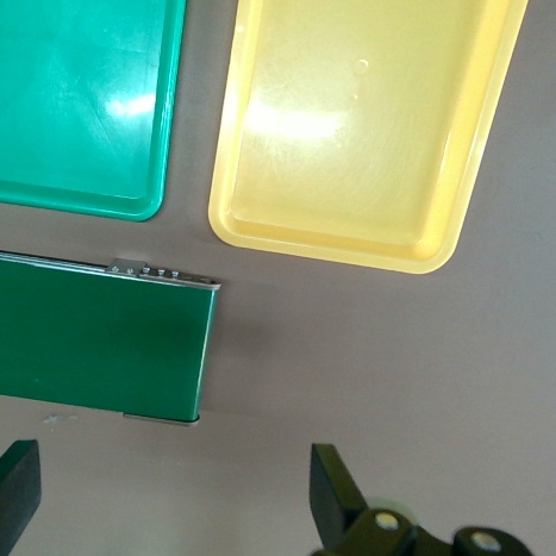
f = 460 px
Best lateral move for the gripper to clear the green tray located at 49,94: right.
To reach the yellow tray located at 362,101, the green tray located at 49,94 would have to move horizontally in the image, toward the right.
